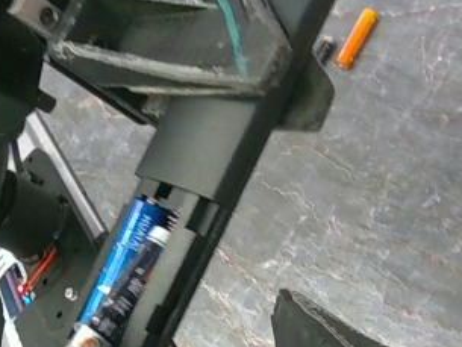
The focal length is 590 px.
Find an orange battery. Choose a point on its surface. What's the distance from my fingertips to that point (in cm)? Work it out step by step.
Where the fingertips would meet: at (135, 304), depth ≈ 14.9 cm
Orange battery: at (353, 44), depth ≈ 40.0 cm
Ahead = object depth − fingertip depth = 40.0 − 14.9 = 25.1 cm
Right of the fingertips ≈ 14.4 cm
Down from the fingertips ≈ -14.5 cm
Straight-line distance = √(ahead² + right² + down²) = √(25.1² + 14.4² + (-14.5)²) = 32.4 cm
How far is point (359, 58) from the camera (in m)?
0.401
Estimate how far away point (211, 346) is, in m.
0.387
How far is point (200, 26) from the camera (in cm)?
16.4
